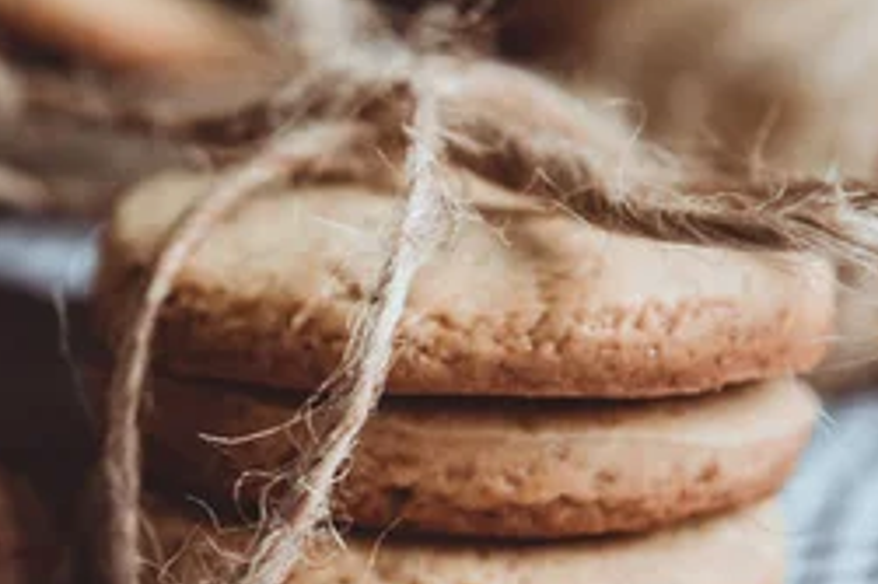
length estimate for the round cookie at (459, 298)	6 cm
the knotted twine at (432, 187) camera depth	26 cm
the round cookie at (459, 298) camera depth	25 cm
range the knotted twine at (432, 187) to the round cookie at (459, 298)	1 cm
